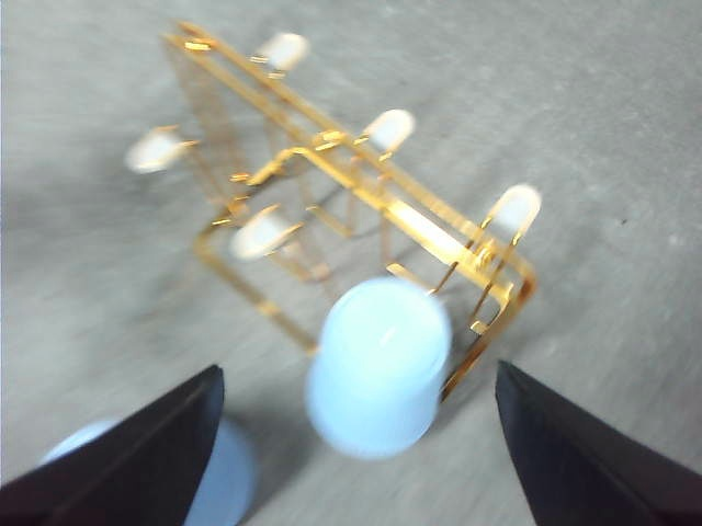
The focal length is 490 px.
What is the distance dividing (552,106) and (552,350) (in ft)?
0.702

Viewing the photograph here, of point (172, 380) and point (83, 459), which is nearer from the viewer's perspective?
point (83, 459)

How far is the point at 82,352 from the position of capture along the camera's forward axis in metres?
0.374

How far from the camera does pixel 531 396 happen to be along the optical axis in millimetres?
101

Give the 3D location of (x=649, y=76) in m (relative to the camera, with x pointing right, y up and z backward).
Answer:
(0.255, 0.163, -0.437)

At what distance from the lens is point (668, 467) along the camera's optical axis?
0.249 ft

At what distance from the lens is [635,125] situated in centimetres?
42.0

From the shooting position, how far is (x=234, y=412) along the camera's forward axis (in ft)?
1.157

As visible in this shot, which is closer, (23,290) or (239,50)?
(23,290)

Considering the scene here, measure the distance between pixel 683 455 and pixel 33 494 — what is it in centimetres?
37.9

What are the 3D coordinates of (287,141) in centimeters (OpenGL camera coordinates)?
(-6.3, 10.6, -43.6)

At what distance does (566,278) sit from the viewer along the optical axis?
1.233 ft

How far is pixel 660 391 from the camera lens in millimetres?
343

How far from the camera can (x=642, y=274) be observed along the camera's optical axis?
37.4 centimetres

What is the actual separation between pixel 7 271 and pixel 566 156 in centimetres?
46.7

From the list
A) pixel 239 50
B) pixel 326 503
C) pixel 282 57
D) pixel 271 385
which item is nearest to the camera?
pixel 282 57

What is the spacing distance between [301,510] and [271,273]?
0.170 meters

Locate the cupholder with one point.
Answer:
[329,166]
